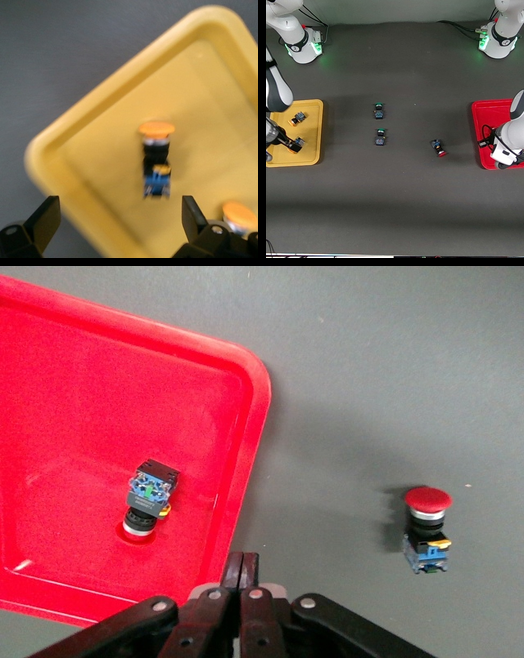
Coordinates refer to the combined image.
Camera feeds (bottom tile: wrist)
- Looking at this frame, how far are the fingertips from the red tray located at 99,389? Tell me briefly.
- The gap is 22.4 cm.
